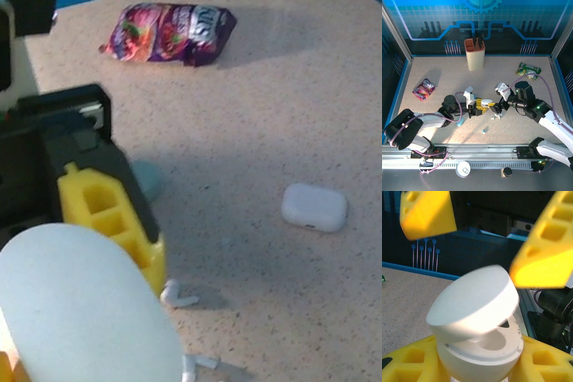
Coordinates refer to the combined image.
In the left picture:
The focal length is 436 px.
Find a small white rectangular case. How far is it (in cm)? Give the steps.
Pixel: (313, 207)
Opposite edges: (282, 199), (346, 215)
Size in the image = √((346 − 282)² + (215 − 199)²) = 66 px
Actual size ≈ 6.1 cm
Depth = focal length × actual size ÷ size in the image = 436 × 6.1 ÷ 66 = 40.3 cm
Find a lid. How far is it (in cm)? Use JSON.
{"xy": [80, 331], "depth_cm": 9.9}
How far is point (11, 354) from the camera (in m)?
0.093
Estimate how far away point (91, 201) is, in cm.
15.0
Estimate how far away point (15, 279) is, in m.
0.103
